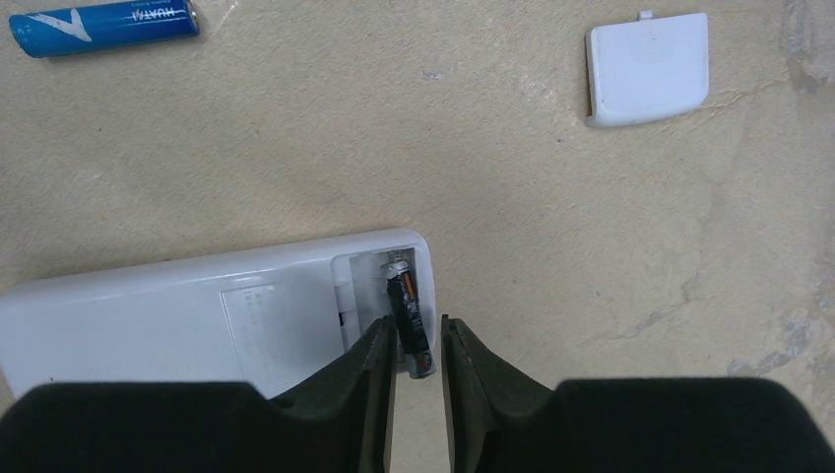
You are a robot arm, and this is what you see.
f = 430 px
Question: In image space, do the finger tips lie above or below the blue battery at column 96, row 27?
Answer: The finger tips appear below the blue battery at column 96, row 27 in the image.

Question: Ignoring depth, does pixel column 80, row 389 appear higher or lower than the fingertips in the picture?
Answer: In the picture, pixel column 80, row 389 appears lower than the fingertips.

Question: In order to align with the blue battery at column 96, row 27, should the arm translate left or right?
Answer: I'd say left.

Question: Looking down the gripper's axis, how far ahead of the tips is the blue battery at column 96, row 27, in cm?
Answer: Looks like 3.4 cm.

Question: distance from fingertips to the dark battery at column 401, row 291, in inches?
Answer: Estimated at 0.6 in.

